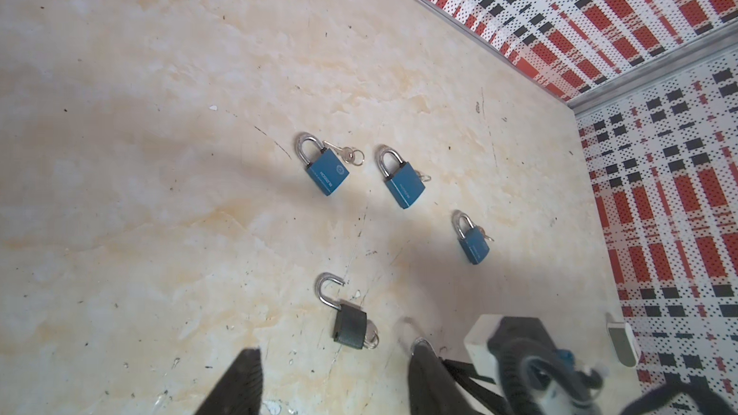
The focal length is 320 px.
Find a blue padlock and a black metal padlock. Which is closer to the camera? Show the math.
Blue padlock: pixel (402, 181), depth: about 38.8 cm
Black metal padlock: pixel (351, 322), depth: about 30.4 cm
Comparison: 30.4 < 38.8
Answer: black metal padlock
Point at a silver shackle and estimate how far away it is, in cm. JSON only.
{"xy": [304, 137], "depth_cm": 34.8}
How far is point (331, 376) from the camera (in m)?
0.291
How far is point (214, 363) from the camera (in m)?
0.248
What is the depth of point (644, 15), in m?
0.611
